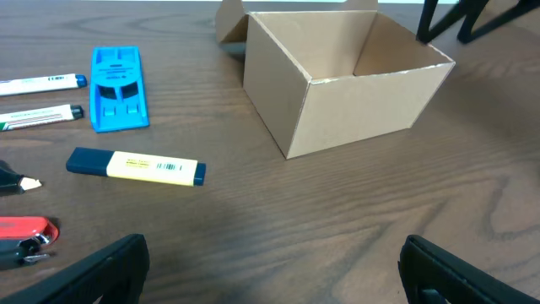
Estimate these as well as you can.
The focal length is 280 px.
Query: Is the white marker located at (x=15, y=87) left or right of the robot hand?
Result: Left.
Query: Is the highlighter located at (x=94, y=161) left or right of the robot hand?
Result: Left.
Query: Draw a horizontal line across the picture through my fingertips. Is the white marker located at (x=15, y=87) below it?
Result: No.
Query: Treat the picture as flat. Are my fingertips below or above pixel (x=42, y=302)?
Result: Above.
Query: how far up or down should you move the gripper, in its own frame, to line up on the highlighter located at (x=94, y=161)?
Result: Down: 39 mm.
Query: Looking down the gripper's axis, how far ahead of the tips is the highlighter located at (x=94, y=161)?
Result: 137 mm.
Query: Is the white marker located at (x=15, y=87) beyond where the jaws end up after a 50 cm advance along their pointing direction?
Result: No.
